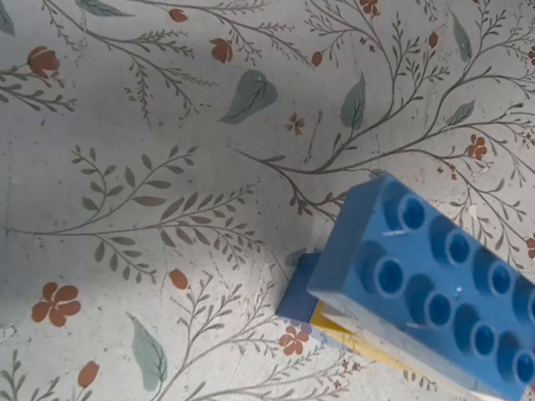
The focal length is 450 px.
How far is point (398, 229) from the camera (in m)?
0.11
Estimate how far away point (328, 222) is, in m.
0.23
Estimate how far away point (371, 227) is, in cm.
10.9
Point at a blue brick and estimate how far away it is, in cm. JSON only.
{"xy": [404, 270], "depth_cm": 10.7}
